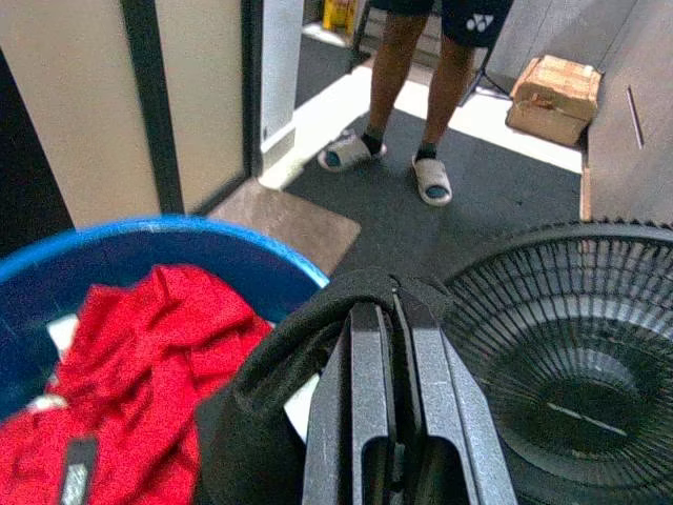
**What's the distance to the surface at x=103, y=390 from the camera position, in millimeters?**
around 316 millimeters

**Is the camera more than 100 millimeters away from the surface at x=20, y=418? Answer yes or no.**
yes

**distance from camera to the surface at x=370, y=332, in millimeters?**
around 87 millimeters

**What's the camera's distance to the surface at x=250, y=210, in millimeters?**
around 1113 millimeters

